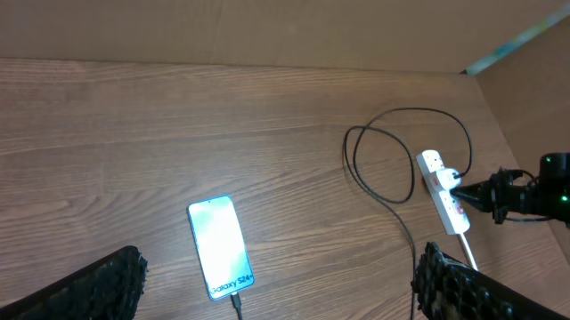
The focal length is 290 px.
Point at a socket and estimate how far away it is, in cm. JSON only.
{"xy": [442, 181], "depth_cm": 66.1}
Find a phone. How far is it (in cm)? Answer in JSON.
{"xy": [218, 238], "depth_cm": 48.3}
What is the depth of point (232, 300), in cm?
46.1
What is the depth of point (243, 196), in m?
0.533
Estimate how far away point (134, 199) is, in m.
0.465
